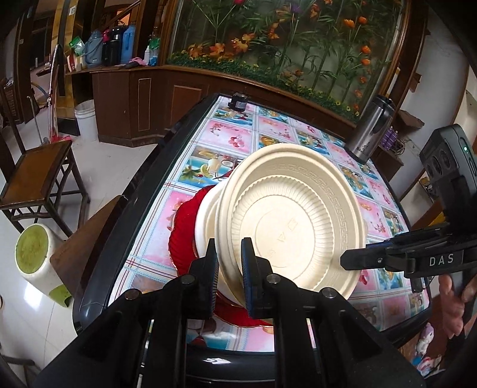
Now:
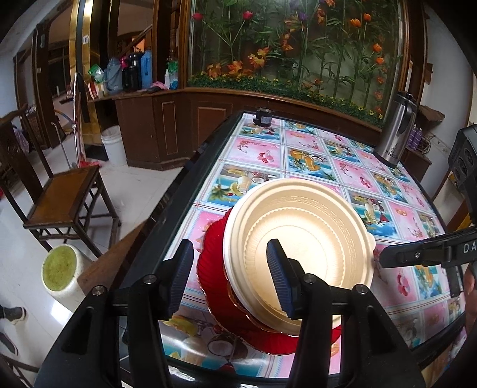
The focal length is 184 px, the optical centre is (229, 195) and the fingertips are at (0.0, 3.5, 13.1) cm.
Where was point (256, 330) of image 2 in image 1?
[224, 304]
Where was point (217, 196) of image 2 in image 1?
[187, 177]
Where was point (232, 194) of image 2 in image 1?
[202, 175]
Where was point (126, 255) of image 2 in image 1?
[99, 235]
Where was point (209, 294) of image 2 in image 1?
[180, 270]
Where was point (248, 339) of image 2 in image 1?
[217, 312]
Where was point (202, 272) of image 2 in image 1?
[174, 249]
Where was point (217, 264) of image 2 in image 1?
[187, 241]
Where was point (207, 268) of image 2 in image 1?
[178, 245]
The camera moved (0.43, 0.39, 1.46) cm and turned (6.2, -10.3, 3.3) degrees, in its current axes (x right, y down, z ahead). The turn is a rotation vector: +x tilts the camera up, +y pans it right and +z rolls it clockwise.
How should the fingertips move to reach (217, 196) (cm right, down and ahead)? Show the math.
Same point in image 1: (187, 177)
Lens distortion: small
With the camera's turn undone = (187, 177) rotated by (-6.2, 10.3, -3.3) degrees = (221, 199)
Disparity in x = 221 - 217 = 4 px, too small to triangulate
Depth by eye ≈ 32.1 cm
Right of the camera = (x - centre x) × depth / focal length = (217 - 229) × 32.1 / 184 = -2.1 cm
Down from the camera = (y - centre y) × depth / focal length = (196 - 195) × 32.1 / 184 = 0.2 cm
From the fingertips = (right, down, depth) - fingertips = (-2.1, 0.2, 32.1) - (0.0, 3.5, 13.1) = (-2.1, -3.3, 19.0) cm
Is that point where the fingertips would close? no
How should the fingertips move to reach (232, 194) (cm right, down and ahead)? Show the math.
Same point in image 1: (202, 175)
Lens distortion: small
With the camera's turn undone = (202, 175) rotated by (-6.2, 10.3, -3.3) degrees = (235, 196)
Disparity in x = 235 - 232 = 3 px, too small to triangulate
Depth by eye ≈ 32.9 cm
Right of the camera = (x - centre x) × depth / focal length = (232 - 229) × 32.9 / 184 = 0.5 cm
Down from the camera = (y - centre y) × depth / focal length = (194 - 195) × 32.9 / 184 = -0.2 cm
From the fingertips = (right, down, depth) - fingertips = (0.5, -0.2, 32.9) - (0.0, 3.5, 13.1) = (0.5, -3.7, 19.8) cm
Is that point where the fingertips would close? no
